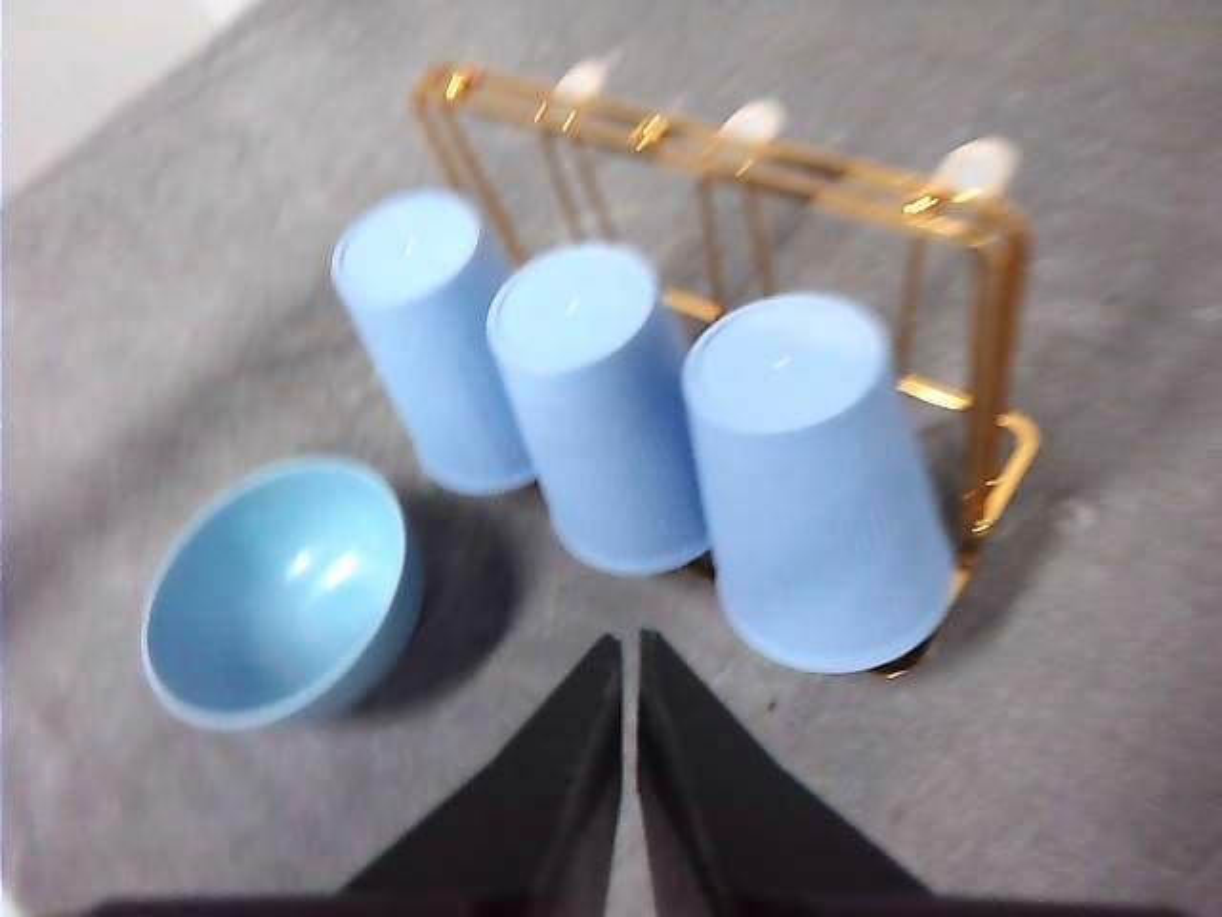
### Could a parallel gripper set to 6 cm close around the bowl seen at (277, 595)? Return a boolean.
False

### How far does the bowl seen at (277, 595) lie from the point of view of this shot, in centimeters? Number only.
40.4

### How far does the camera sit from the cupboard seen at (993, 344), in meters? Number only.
0.242

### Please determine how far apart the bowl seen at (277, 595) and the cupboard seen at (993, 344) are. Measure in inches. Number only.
12.8

